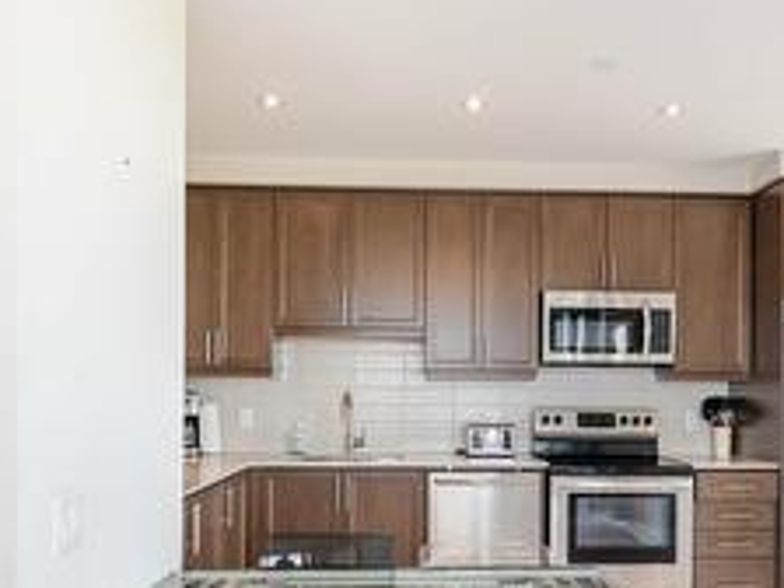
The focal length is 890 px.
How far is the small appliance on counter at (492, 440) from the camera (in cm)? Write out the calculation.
Endpoints: (461, 440), (516, 440)
Real size ≈ 32.0 cm
Apparent size = 516 − 461 = 55 px
Distance from the camera = focal length × real size / apparent size = 890 × 32.0 / 55 = 517.8 cm
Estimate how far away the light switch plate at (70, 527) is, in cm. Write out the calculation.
Endpoints: (68, 491), (68, 554)
Real size ≈ 12.1 cm
Apparent size = 554 − 491 = 63 px
Distance from the camera = focal length × real size / apparent size = 890 × 12.1 / 63 = 170.9 cm
